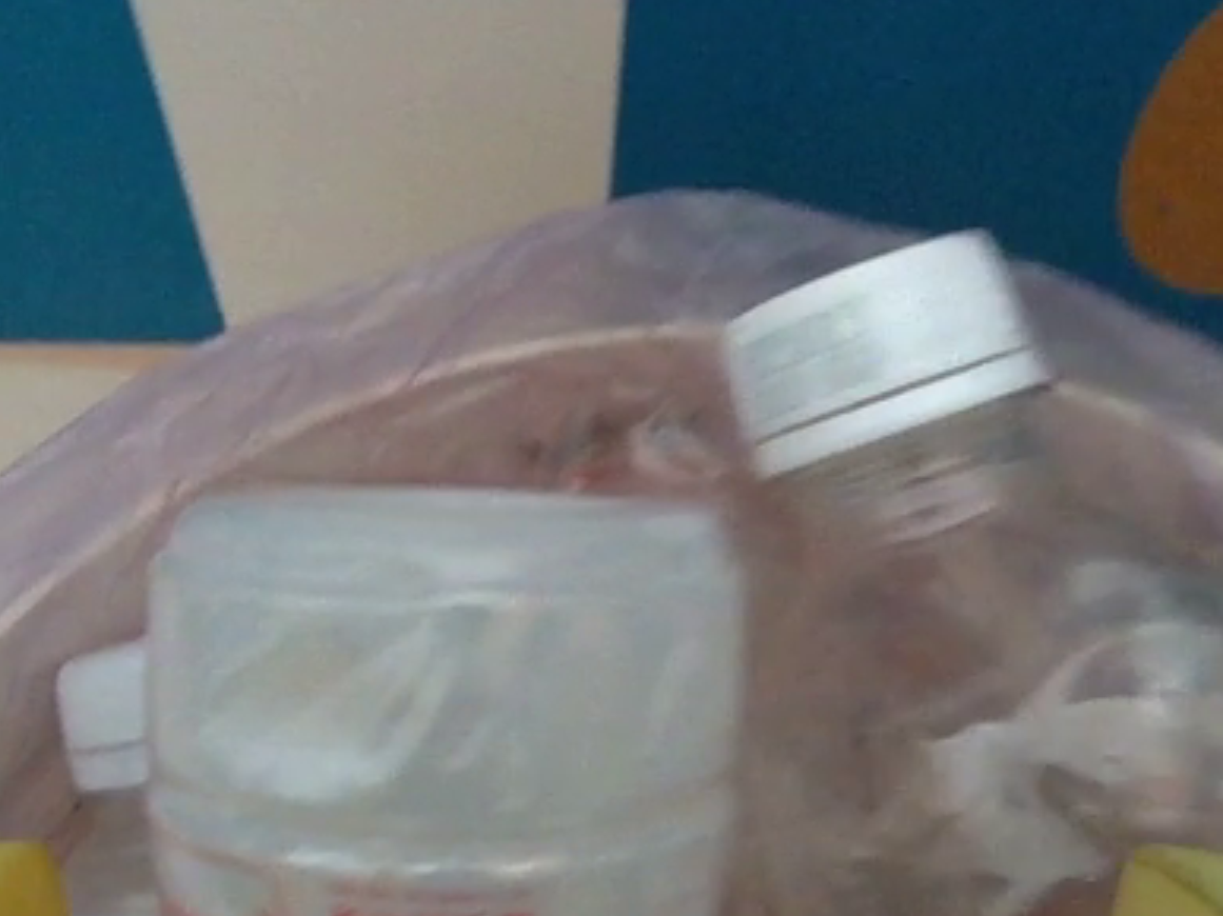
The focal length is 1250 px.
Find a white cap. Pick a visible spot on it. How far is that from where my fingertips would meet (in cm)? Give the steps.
Where the fingertips would meet: pixel (589, 908), depth ≈ 9.4 cm
White cap: pixel (96, 683), depth ≈ 17.6 cm
Forward = object depth − fingertip depth = 17.6 − 9.4 = 8.2 cm
Right of the fingertips ≈ -6.9 cm
Down from the fingertips ≈ -0.2 cm
Straight-line distance = √(forward² + right² + down²) = √(8.2² + (-6.9)² + (-0.2)²) = 10.7 cm
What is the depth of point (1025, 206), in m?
0.372
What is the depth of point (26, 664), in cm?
17.2
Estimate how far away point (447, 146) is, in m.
0.349
